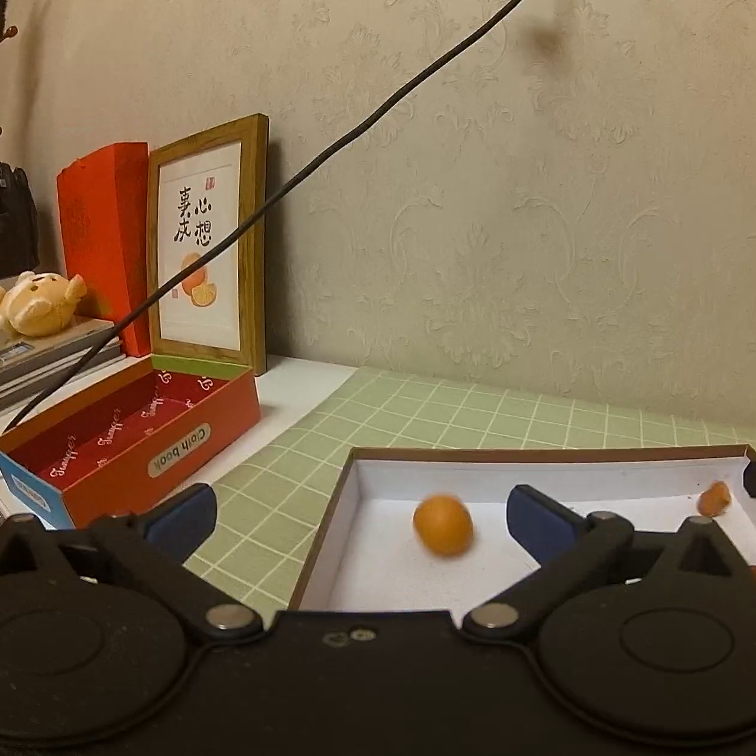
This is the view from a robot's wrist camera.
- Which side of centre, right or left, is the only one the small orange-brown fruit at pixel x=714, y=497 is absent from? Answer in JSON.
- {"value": "left"}
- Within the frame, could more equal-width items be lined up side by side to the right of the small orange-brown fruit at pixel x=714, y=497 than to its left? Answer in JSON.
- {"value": "no"}
